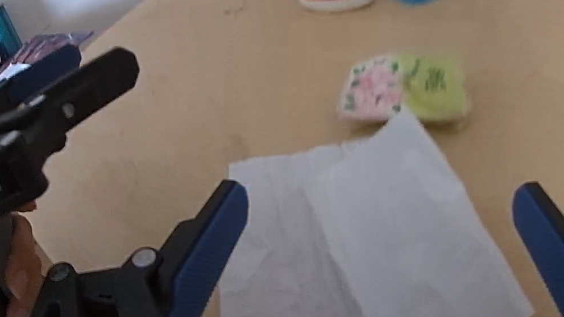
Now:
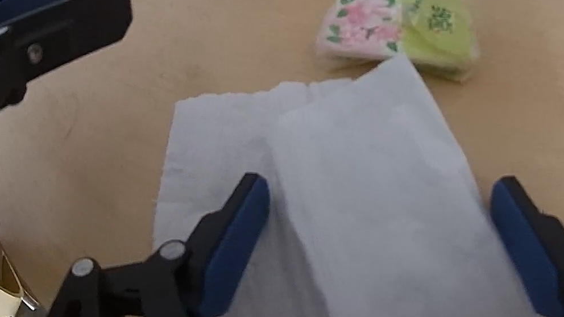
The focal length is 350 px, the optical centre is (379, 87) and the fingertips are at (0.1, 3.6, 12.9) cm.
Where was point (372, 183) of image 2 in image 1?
[386, 220]
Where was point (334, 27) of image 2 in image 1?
[349, 97]
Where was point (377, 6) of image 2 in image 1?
[383, 73]
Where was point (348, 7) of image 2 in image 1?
[360, 77]
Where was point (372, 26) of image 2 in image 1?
[379, 92]
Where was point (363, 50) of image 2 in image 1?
[373, 115]
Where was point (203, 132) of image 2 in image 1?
[254, 189]
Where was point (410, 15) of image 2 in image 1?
[410, 79]
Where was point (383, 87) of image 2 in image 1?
[394, 139]
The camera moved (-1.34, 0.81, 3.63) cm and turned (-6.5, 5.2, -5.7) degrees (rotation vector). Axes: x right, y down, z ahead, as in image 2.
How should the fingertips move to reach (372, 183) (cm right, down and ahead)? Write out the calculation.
Match in image 1: (386, 220)
Lens distortion: small
Without the rotation = (386, 220) rotated by (6.5, -5.2, 5.7) degrees = (344, 175)
Shift in x = 344 - 372 = -28 px
Pixels from centre = 344 - 379 = -35 px
Depth = (focal length * move right - pixels from centre * move ahead) / shift = (350 * (-1.34) - (-35) * 3.63) / (-28) = (-469 - (-127.05)) / (-28) = -341.95 / (-28) = 12.2 cm
Right of the camera ≈ -0.3 cm
Down from the camera ≈ 3.5 cm
Offset = (right, down, depth) - fingertips = (-0.3, 3.5, 12.2) - (0.1, 3.6, 12.9) = (-0.4, -0.1, -0.7) cm
Is that point where the fingertips would close? yes
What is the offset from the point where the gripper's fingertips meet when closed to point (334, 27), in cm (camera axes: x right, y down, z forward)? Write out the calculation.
Match in image 1: (349, 97)
Lens distortion: small
Without the rotation = (349, 97) rotated by (6.5, -5.2, 5.7) degrees = (318, 52)
Shift in y = 52 - 27 = 25 px
Pixels from centre = 52 - 87 = -35 px
Depth = (focal length * move down - pixels from centre * move ahead) / shift = (350 * 0.81 - (-35) * 3.63) / 25 = (283.5 - (-127.05)) / 25 = 410.55 / 25 = 16.4 cm
Right of the camera = (x - centre x) * depth / focal length = (334 - 379) * 16.4 / 350 = -2.1 cm
Down from the camera = (y - centre y) * depth / focal length = (27 - 87) * 16.4 / 350 = -2.8 cm
Offset = (right, down, depth) - fingertips = (-2.1, -2.8, 16.4) - (0.1, 3.6, 12.9) = (-2.2, -6.4, 3.5) cm
Is that point where the fingertips would close? no
